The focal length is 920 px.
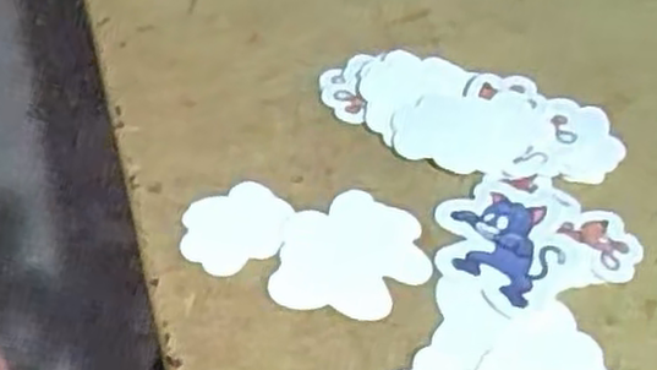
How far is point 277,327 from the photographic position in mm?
318

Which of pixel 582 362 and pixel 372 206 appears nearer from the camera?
pixel 582 362

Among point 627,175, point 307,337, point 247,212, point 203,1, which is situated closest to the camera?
point 307,337

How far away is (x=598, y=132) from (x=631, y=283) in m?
0.075

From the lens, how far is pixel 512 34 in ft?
1.467

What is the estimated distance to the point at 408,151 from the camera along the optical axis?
38.1cm

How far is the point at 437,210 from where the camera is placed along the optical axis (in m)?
0.360

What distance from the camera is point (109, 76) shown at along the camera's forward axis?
400 mm

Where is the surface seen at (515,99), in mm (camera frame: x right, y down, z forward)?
(79, -36, 393)

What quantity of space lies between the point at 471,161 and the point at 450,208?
0.086 feet

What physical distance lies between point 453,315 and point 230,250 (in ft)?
0.277

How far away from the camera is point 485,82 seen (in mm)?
399

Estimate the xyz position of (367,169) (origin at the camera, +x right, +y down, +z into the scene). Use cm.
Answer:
(1.6, -0.6, 37.2)

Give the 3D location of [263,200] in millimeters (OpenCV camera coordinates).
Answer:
(-25, 6, 356)

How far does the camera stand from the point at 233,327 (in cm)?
31.6

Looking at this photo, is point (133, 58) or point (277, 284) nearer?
point (277, 284)

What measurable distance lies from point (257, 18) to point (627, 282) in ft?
0.676

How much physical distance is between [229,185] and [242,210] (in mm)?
15

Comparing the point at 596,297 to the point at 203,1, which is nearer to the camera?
the point at 596,297

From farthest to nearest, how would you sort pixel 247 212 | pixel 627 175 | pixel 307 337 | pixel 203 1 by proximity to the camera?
1. pixel 203 1
2. pixel 627 175
3. pixel 247 212
4. pixel 307 337

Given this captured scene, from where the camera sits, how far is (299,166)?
0.370 metres

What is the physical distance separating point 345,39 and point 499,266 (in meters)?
0.143

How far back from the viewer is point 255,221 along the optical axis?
347 mm
